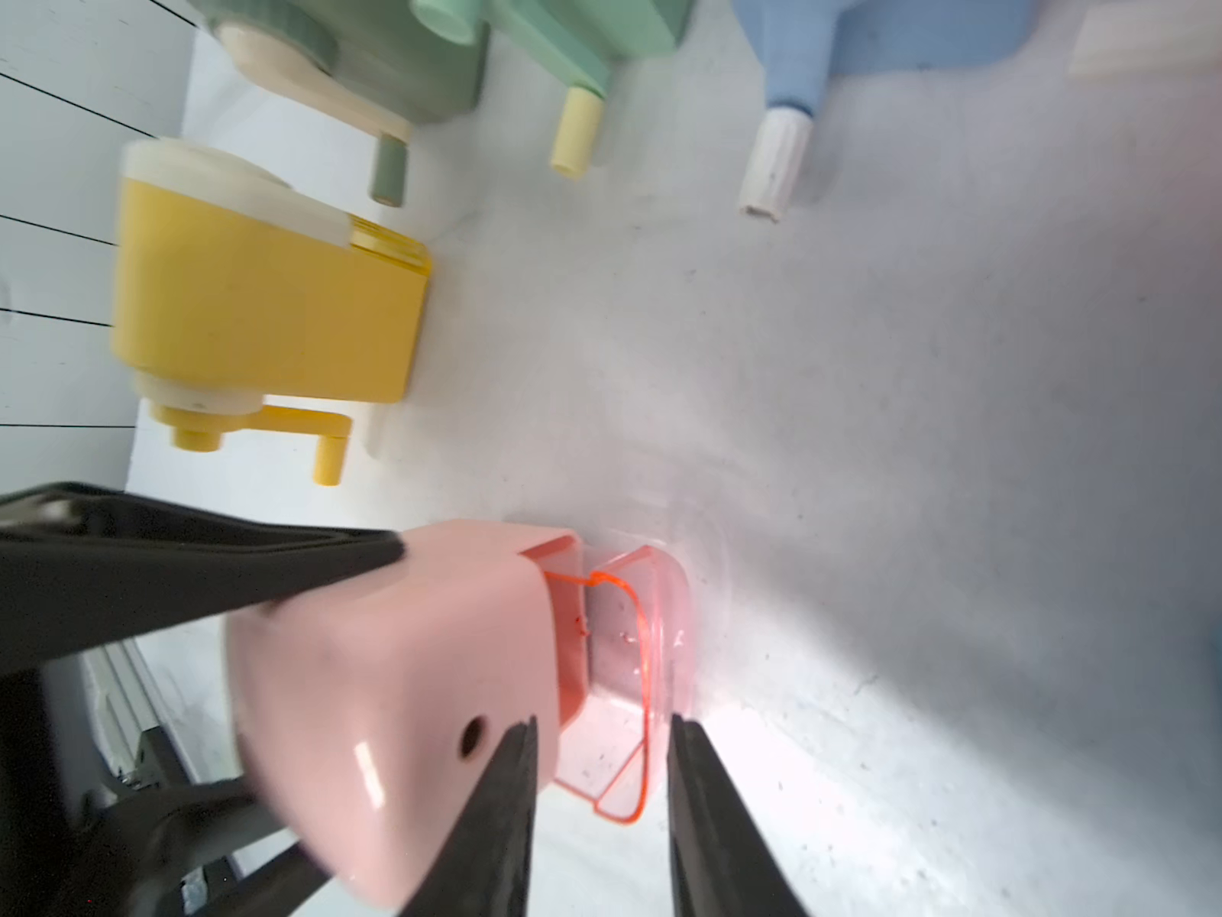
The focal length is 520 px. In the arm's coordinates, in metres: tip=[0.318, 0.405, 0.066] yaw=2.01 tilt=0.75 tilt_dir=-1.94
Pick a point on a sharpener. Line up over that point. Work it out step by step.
Sharpener: pixel (399, 675)
Where the gripper would land: (711, 668)
Offset right in the picture ~ -0.029 m
Offset up in the picture ~ 0.015 m
Picture right, in the arm's axes = (cos(yaw), sin(yaw)) = (cos(2.01), sin(2.01)) = (-0.425, 0.905)
Picture up, in the arm's axes = (-sin(yaw), cos(yaw)) = (-0.905, -0.425)
Move = offset right * picture right + offset up * picture up = -0.029 * (-0.425, 0.905) + 0.015 * (-0.905, -0.425) = (-0.001, -0.033) m
Goal = tip + move = (0.318, 0.405) + (-0.001, -0.033) = (0.317, 0.372) m
Length of the move = sqrt((-0.001)**2 + (-0.033)**2) = 0.033 m
Lined up before the move (within 0.02 m)? 0.033 >= 0.02, so no
